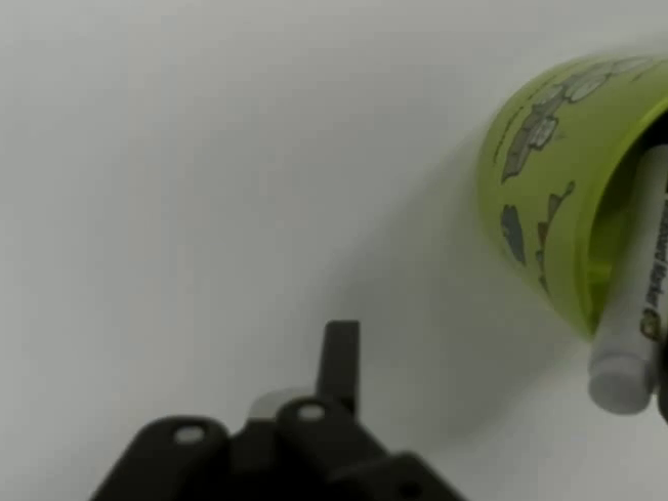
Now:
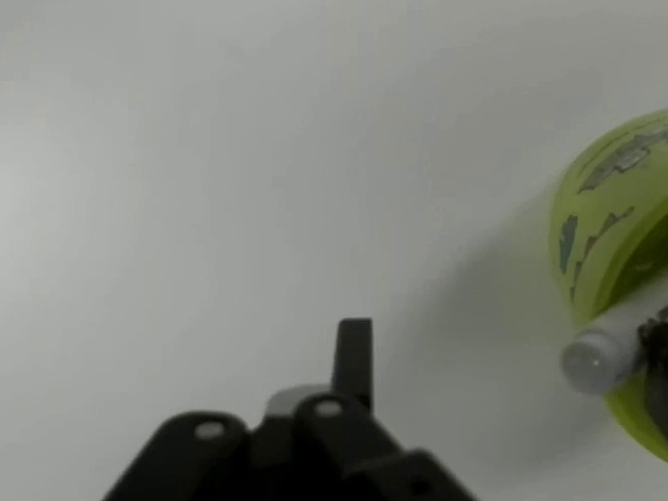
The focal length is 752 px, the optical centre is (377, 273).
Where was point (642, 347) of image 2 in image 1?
moved
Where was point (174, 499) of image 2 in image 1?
on the gripper
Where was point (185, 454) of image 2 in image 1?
on the gripper
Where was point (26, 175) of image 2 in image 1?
out of view
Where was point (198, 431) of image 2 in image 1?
on the gripper
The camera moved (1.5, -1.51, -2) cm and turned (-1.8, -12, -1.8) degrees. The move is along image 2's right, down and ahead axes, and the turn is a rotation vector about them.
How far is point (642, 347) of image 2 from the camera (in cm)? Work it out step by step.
Same point in image 1: it moved, so can't triangulate
Estimated depth ≈ 16.9 cm
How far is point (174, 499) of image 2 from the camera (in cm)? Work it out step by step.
Same point in image 1: it moves with the camera, so can't triangulate
Estimated depth ≈ 9.9 cm
